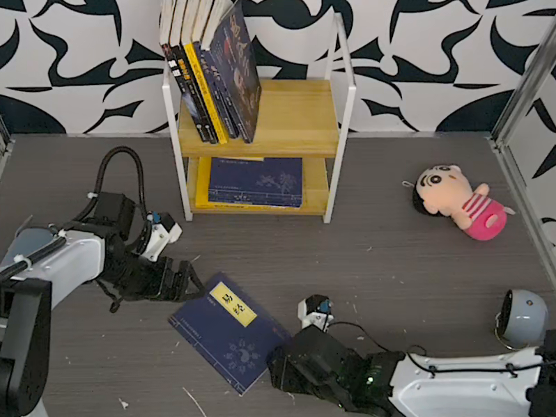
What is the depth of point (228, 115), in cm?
90.2
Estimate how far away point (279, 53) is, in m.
1.126
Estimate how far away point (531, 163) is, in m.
1.189
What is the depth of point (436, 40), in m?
1.111
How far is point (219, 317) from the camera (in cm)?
94.5
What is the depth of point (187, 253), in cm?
107.3
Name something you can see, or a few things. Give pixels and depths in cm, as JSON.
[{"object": "black deer antler book", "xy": [197, 97], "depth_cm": 85.9}, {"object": "black book standing on shelf", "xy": [170, 51], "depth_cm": 79.8}]
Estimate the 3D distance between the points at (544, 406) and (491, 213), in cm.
63.2
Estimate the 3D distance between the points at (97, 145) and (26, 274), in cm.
76.1
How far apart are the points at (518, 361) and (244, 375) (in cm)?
46.7
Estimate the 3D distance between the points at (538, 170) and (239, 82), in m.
0.720
